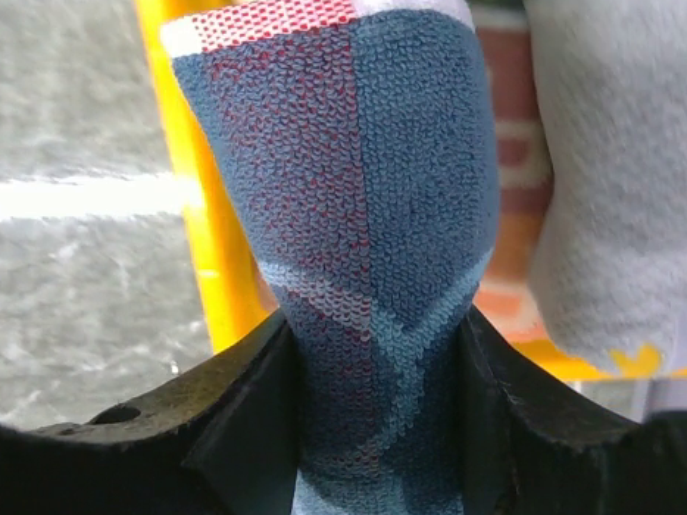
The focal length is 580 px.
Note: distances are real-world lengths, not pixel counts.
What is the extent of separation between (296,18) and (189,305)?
243 millimetres

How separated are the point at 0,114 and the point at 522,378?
10.72 inches

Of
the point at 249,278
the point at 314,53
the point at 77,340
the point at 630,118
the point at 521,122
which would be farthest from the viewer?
the point at 77,340

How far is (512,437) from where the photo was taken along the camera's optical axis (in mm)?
61

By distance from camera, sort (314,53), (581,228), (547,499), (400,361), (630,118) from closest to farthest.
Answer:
1. (547,499)
2. (314,53)
3. (400,361)
4. (630,118)
5. (581,228)

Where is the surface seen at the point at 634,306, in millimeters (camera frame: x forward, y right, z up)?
(169, 89, -15)

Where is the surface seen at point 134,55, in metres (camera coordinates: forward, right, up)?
(0.255, -0.090, 0.087)

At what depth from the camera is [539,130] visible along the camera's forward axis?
7.51 inches

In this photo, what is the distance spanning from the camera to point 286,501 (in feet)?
0.37

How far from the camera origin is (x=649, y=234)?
159 mm

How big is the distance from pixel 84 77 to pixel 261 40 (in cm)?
20.0

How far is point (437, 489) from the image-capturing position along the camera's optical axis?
0.410 ft

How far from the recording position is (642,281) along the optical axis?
16.6cm

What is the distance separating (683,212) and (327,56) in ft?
0.38

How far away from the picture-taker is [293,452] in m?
0.12

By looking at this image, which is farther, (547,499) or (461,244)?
(461,244)

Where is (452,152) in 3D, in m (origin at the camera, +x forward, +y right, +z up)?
(0.102, 0.020, 0.019)

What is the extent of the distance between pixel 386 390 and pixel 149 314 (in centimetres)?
23.3

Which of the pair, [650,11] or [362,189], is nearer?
[362,189]

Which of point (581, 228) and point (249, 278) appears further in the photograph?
point (249, 278)

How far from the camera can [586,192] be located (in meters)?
0.17

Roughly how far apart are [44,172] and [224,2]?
0.14 meters

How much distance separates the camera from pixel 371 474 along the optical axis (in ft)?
0.41
